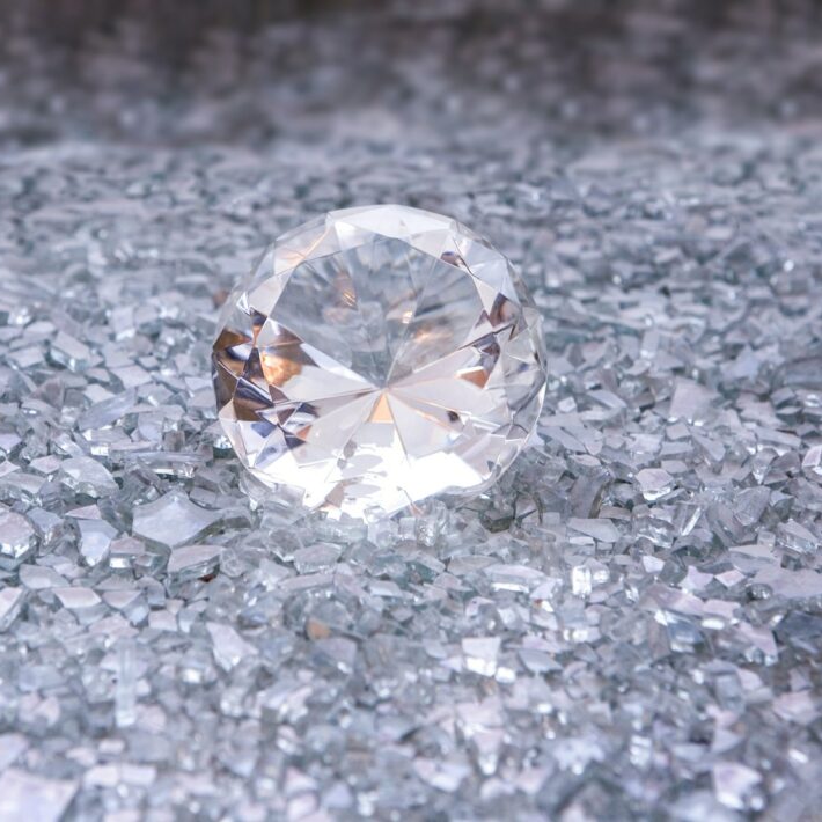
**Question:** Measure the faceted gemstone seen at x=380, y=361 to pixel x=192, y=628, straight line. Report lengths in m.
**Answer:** 0.039 meters

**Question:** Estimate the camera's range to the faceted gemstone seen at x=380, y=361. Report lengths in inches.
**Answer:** 10.3 inches

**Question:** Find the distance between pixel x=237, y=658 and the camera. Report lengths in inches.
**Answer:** 9.9 inches

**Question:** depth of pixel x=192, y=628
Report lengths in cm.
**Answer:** 25.6 centimeters

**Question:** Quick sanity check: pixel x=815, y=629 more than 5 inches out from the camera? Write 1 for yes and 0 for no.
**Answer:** 1

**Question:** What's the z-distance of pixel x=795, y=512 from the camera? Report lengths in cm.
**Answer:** 27.8 centimeters

